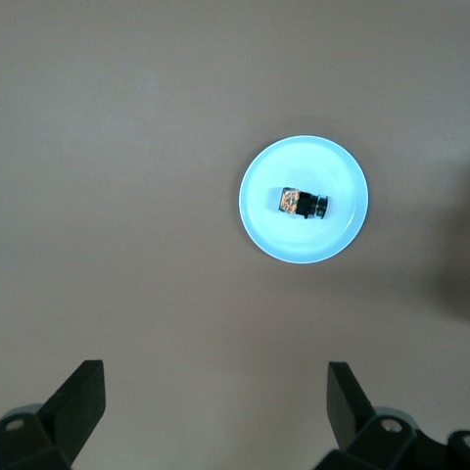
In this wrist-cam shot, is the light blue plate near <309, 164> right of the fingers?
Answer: yes
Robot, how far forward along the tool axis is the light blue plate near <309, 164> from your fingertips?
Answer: approximately 40.2 centimetres
